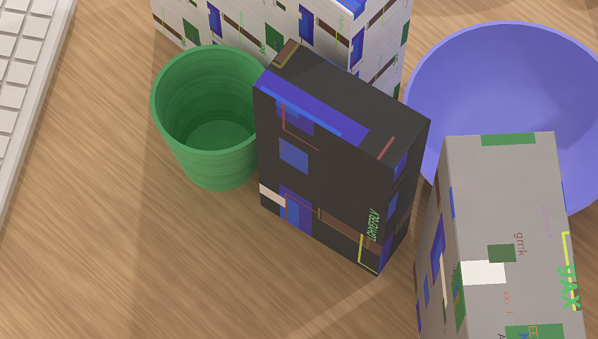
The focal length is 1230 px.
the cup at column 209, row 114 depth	85 cm
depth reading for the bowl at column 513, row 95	86 cm
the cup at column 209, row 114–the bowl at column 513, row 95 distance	21 cm
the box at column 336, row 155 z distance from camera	69 cm
